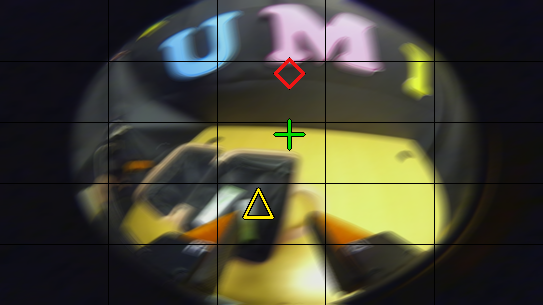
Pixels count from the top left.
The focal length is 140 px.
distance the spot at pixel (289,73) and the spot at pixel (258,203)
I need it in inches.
17.1 inches
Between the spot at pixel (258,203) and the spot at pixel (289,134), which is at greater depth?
the spot at pixel (289,134)
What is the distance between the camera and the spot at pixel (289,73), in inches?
14.0 inches
